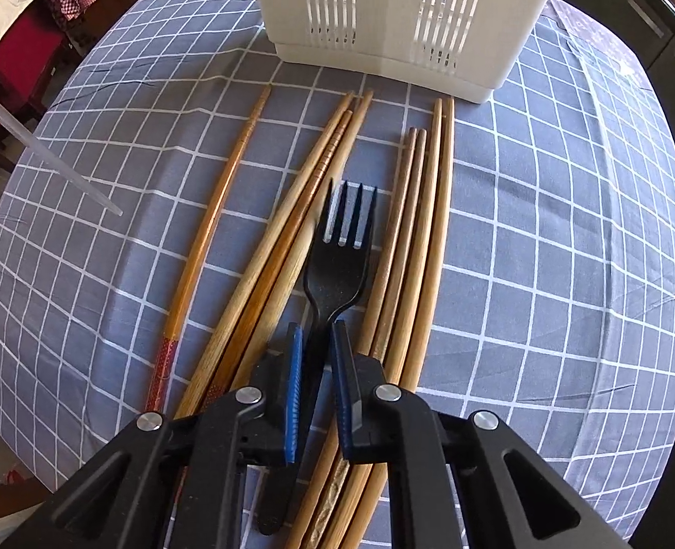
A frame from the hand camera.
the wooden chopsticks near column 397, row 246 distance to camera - 0.136 m
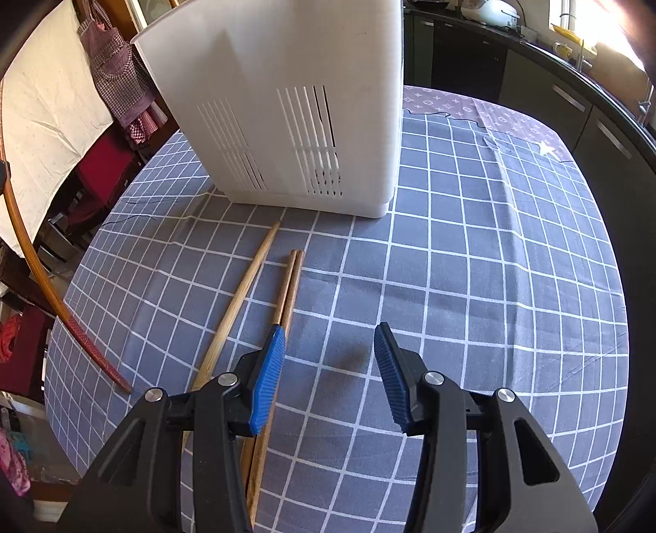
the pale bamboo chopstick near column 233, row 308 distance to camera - 0.147 m
